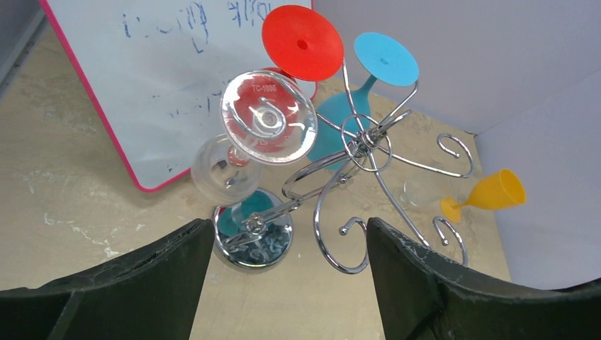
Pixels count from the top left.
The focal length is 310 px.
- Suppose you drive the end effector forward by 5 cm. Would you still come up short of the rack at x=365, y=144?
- Yes
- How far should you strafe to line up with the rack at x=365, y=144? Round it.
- Right 6 cm
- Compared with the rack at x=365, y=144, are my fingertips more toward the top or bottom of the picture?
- Bottom
